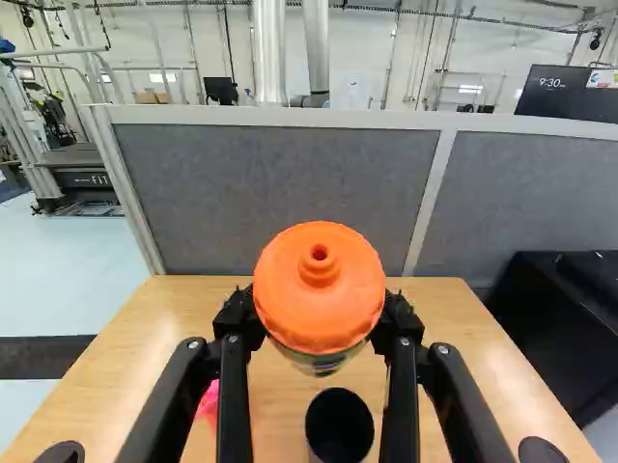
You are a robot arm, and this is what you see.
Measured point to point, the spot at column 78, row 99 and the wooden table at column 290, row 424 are 8038 mm apart.
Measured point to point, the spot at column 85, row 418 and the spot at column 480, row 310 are 983 mm apart.
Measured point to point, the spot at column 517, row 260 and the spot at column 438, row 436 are 647 mm apart.
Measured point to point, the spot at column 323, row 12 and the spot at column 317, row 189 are 1080 mm apart.
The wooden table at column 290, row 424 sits 431 mm from the camera.
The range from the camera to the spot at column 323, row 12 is 1107 mm.
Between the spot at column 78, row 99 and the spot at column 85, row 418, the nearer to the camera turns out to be the spot at column 85, row 418.
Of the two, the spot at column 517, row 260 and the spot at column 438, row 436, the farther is the spot at column 517, row 260.
